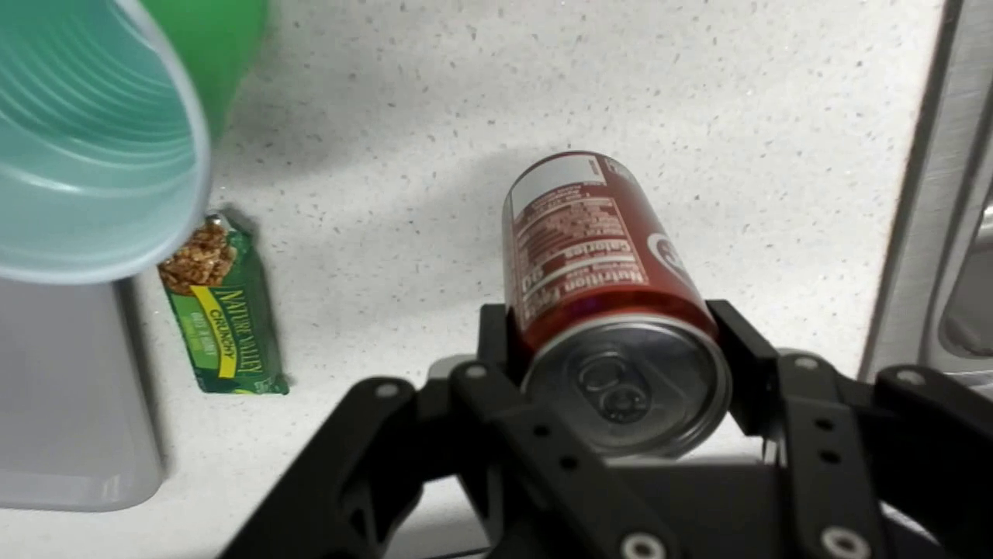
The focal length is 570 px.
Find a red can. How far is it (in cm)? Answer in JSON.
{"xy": [611, 319], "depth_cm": 13.4}
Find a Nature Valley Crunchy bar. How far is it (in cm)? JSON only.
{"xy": [212, 272], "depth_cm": 26.5}
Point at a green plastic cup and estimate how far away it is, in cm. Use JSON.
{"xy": [122, 71], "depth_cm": 20.1}
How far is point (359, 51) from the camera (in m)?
0.229
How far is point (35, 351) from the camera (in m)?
0.316
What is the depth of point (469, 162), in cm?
26.3
